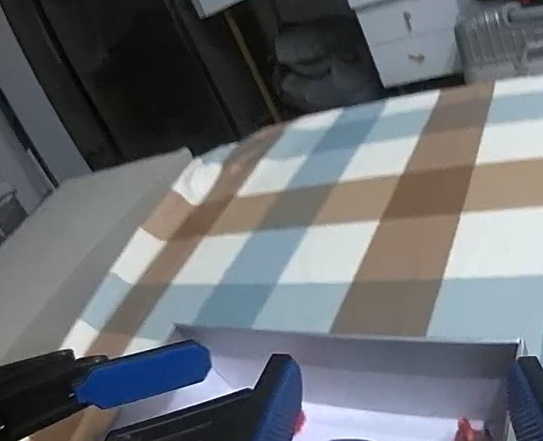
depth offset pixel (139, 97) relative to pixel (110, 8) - 0.28 m
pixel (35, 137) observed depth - 2.88 m
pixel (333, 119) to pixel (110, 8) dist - 1.75 m
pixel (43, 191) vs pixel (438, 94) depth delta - 2.64 m
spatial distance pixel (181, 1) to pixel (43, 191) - 1.96 m
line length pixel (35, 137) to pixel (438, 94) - 3.02 m
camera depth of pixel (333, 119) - 0.56 m
